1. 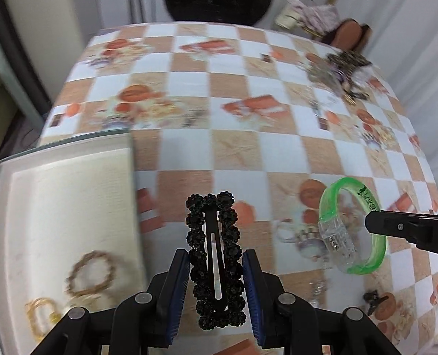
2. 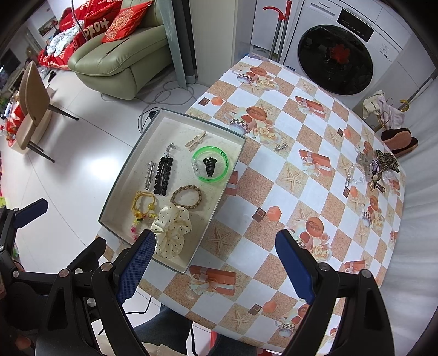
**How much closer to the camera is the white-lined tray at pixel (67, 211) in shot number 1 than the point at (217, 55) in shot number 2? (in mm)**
556mm

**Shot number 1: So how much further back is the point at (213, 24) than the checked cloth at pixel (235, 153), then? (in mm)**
around 145mm

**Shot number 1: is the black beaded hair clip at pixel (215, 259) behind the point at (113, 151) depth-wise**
no

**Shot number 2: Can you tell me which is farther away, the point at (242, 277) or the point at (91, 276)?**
the point at (242, 277)

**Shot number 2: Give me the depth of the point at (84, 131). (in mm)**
around 1031mm

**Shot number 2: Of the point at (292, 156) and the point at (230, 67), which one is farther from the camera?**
the point at (230, 67)

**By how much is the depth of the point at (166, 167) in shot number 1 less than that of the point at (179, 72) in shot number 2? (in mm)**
656mm

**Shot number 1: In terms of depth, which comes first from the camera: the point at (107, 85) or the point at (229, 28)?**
the point at (107, 85)

